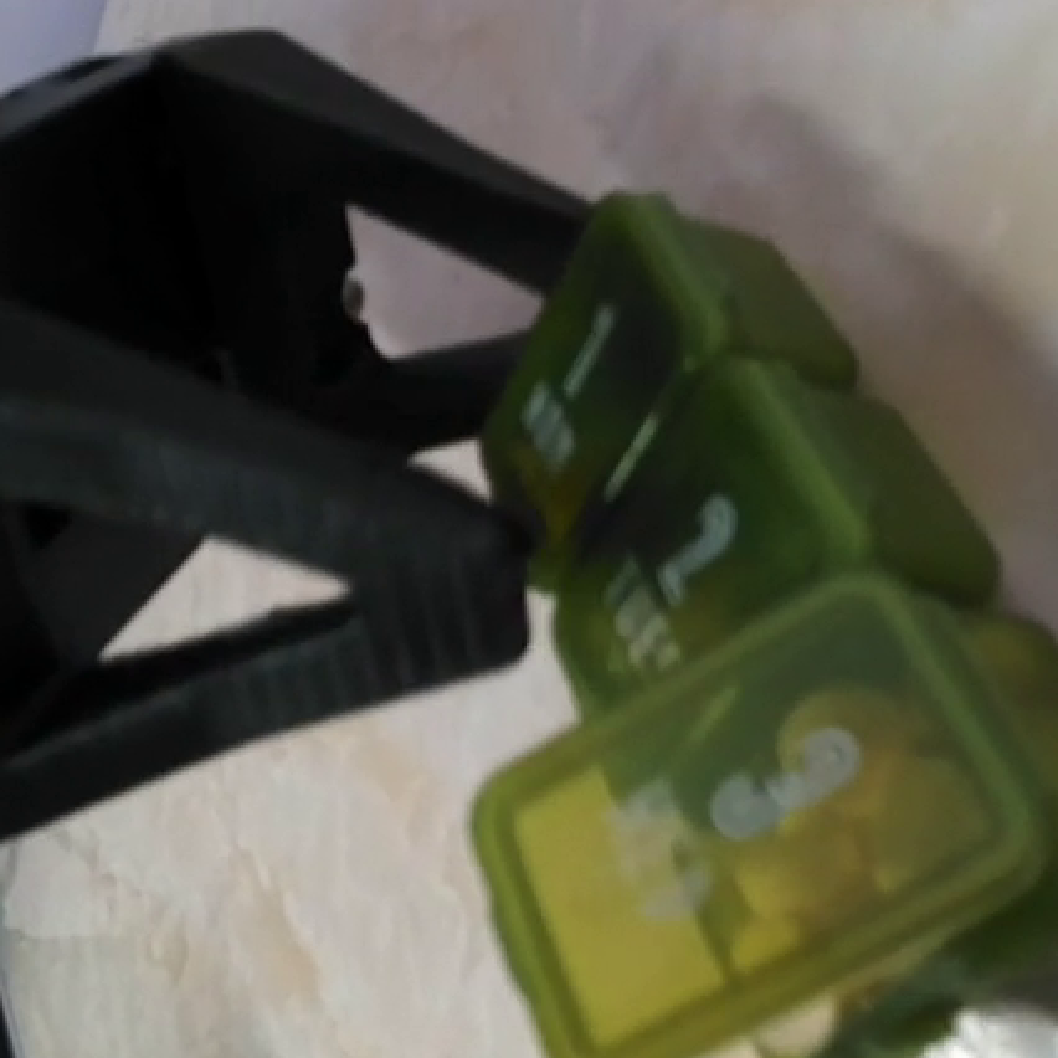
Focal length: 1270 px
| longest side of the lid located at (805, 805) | 1.6 inches |
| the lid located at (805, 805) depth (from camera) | 3.6 inches |
